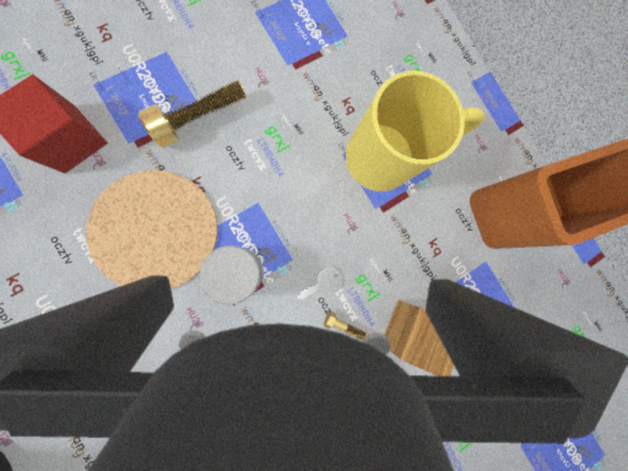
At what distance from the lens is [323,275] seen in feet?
0.793

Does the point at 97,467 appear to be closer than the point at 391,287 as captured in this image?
Yes

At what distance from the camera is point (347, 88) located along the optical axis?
0.263 m

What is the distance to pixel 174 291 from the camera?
229 mm

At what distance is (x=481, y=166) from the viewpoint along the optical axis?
0.273 metres

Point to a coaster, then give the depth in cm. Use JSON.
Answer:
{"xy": [151, 228], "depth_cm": 22.7}

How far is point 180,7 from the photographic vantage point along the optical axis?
9.83 inches

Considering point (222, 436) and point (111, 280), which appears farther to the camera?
point (111, 280)

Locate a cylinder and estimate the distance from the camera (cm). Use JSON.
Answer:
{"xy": [231, 275], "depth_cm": 19.2}

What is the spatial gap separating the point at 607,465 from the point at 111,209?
50.5cm

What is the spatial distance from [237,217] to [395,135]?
0.540 ft

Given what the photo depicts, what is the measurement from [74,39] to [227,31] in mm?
128

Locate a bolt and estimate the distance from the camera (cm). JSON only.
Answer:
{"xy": [342, 326], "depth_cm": 23.3}

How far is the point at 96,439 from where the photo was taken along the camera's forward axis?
213mm

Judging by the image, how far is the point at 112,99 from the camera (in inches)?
9.28

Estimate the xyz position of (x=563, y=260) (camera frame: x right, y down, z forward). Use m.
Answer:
(0.248, 0.025, 0.275)

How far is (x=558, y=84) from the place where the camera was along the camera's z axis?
140.4 centimetres

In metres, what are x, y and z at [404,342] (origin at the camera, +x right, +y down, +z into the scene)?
(0.069, 0.082, 0.210)

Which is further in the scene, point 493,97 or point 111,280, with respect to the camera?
point 493,97

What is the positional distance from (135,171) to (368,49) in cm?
24.2

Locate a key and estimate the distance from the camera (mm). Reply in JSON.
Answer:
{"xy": [324, 282], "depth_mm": 241}

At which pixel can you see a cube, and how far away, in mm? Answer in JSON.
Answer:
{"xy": [47, 126], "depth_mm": 189}

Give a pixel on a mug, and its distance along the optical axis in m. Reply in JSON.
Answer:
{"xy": [410, 128], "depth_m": 0.246}
